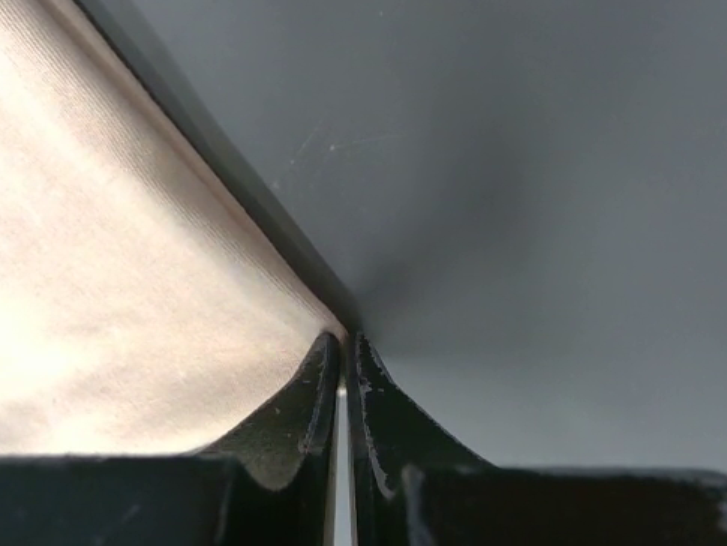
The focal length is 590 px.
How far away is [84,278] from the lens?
0.16 meters

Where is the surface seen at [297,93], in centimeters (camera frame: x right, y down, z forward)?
(-1.4, -3.7, 12.1)

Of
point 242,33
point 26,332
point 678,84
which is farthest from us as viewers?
point 26,332

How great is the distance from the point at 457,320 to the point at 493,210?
0.03 m

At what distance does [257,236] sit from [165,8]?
53 mm

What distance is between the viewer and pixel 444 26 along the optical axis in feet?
0.34

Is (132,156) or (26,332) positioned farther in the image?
(26,332)

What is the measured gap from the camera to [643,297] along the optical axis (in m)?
0.12

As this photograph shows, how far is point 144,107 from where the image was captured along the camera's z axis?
13.0 centimetres

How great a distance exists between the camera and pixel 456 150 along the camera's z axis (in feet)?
0.38

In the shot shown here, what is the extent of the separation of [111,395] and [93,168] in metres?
0.08

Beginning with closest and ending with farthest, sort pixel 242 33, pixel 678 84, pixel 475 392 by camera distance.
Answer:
pixel 678 84 → pixel 242 33 → pixel 475 392

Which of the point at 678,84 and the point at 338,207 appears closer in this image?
the point at 678,84

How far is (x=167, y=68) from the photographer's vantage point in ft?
0.42

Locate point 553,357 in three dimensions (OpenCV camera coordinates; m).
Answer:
(0.043, 0.019, 0.133)

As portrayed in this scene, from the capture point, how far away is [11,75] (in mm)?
132

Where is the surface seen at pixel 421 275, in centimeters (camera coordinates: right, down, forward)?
(1.3, 0.0, 13.4)

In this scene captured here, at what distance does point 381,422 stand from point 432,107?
0.197 feet

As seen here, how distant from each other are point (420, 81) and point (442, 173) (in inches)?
0.74

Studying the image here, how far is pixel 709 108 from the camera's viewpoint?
0.318 ft

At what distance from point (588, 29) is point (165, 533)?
0.321 feet

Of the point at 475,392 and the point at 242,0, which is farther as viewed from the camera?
the point at 475,392

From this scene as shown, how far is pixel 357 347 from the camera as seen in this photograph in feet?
0.43
